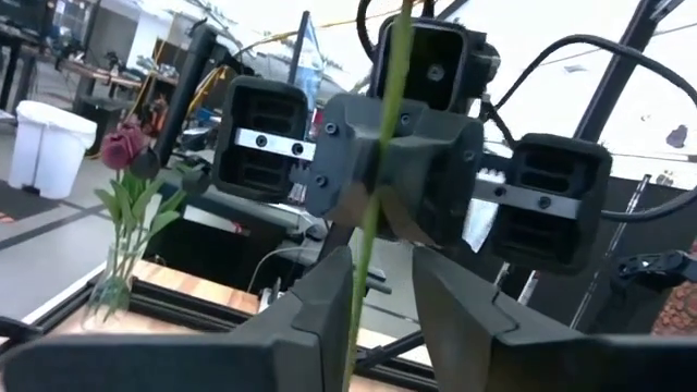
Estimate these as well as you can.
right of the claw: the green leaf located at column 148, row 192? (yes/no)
no

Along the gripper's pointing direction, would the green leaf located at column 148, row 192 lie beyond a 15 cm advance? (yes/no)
yes

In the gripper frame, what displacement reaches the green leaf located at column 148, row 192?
27.7 cm left, 9.2 cm down and 33.7 cm forward

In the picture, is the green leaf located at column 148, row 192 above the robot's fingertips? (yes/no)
yes

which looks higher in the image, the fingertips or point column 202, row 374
the fingertips

